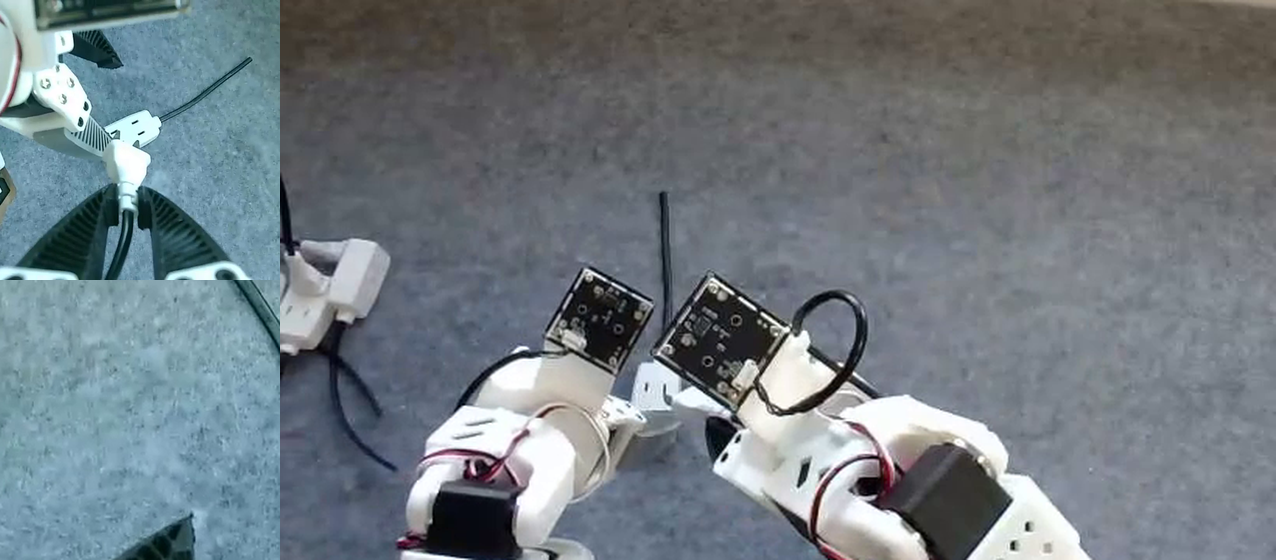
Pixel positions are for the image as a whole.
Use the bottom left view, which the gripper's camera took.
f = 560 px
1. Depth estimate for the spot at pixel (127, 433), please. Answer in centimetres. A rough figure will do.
21 cm.
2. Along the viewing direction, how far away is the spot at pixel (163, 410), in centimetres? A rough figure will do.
21 cm.
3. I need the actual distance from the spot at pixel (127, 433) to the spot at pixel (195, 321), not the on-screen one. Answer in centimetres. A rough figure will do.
5 cm.
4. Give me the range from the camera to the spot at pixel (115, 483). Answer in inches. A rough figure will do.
8 in.
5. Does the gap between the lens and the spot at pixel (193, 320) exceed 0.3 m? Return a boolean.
False
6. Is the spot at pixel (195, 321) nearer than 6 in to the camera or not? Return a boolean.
False
